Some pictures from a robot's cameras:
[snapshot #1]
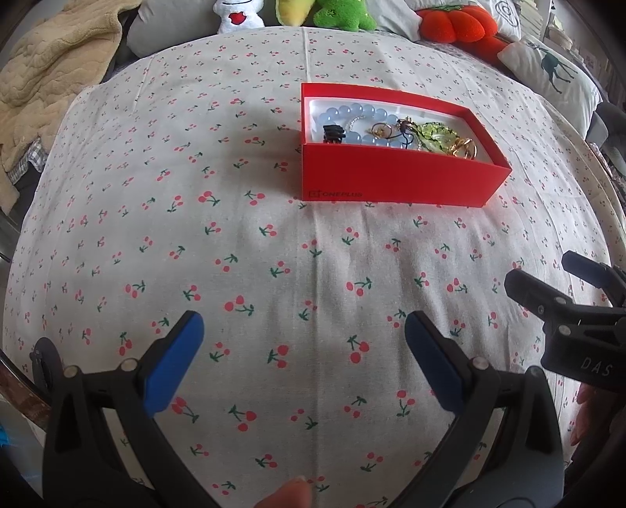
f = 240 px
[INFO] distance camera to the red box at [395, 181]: 16 cm
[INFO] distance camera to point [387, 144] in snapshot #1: 16 cm
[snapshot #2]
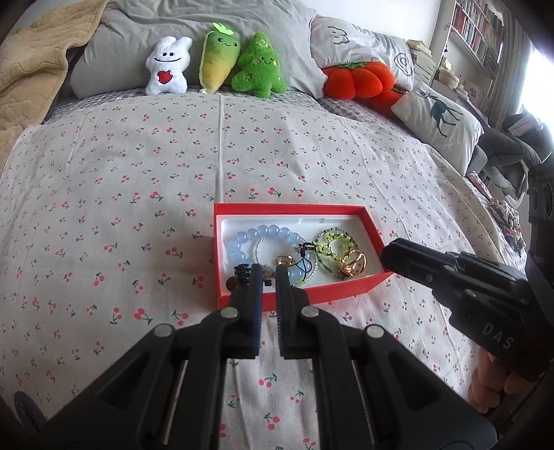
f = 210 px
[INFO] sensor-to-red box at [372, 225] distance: 23 cm
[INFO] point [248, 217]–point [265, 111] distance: 27 cm
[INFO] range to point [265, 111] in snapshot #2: 39 cm
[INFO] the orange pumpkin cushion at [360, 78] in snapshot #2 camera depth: 61 cm
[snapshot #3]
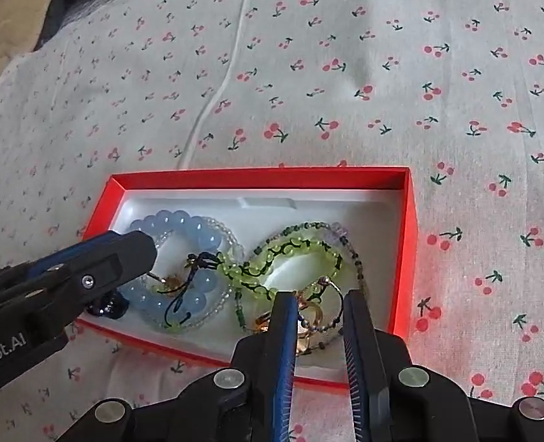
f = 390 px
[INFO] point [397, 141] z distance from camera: 21 cm
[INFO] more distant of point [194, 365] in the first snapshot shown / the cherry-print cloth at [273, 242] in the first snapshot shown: The cherry-print cloth at [273, 242] in the first snapshot shown
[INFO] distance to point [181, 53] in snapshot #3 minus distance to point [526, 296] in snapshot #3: 20 cm
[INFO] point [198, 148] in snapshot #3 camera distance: 28 cm
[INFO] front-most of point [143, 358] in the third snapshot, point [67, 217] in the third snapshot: Point [143, 358] in the third snapshot
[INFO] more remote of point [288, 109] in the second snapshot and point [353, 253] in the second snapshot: Point [288, 109] in the second snapshot
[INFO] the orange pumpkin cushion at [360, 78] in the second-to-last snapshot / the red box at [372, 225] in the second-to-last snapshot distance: 69 cm
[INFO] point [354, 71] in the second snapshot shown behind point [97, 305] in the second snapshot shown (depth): 48 cm
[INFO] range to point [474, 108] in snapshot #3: 22 cm
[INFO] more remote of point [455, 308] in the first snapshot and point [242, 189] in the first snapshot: Point [242, 189] in the first snapshot
